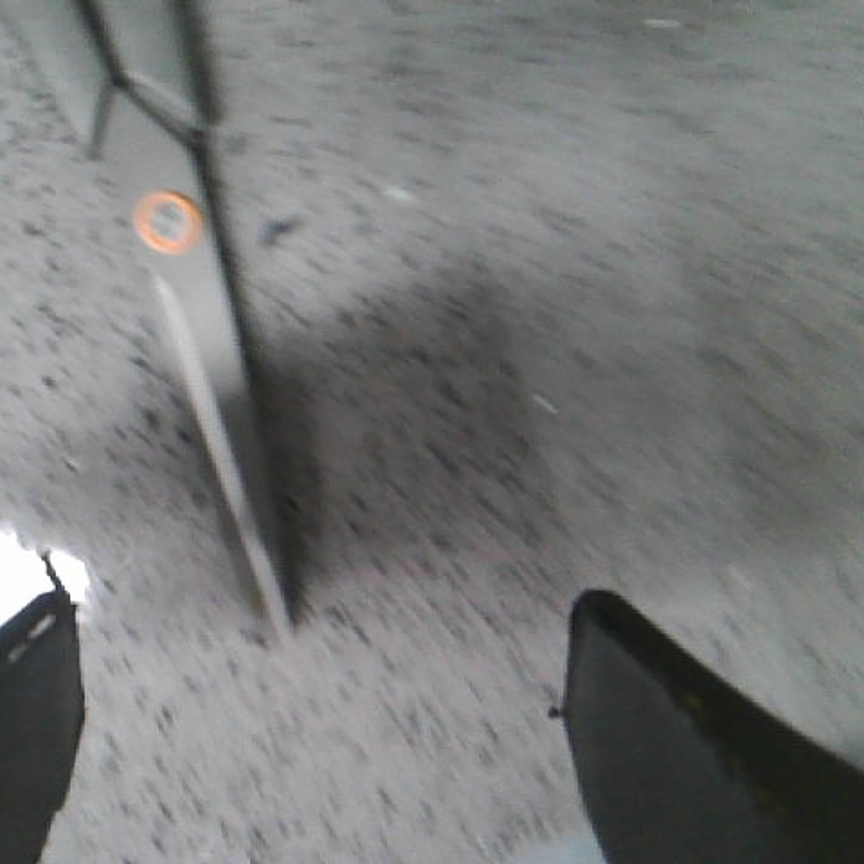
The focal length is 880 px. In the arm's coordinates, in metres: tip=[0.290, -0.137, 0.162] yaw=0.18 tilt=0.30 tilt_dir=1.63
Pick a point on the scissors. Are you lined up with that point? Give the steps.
Scissors: at (119, 67)
Going straight down, the gripper lands at: (326, 556)
Gap right in the picture ≈ -0.035 m
Gap up in the picture ≈ 0.092 m
Picture right, in the arm's axes = (cos(yaw), sin(yaw)) = (cos(0.18), sin(0.18)) = (0.984, 0.179)
Picture up, in the arm's axes = (-sin(yaw), cos(yaw)) = (-0.179, 0.984)
Move = gap right × picture right + gap up × picture up = -0.035 × (0.984, 0.179) + 0.092 × (-0.179, 0.984) = (-0.051, 0.084) m
Goal = tip + move = (0.290, -0.137) + (-0.051, 0.084) = (0.239, -0.053) m
Length of the move = √((-0.051)² + 0.084²) = 0.098 m
Lined up (within 0.02 m)? 0.098 ≥ 0.02, so no
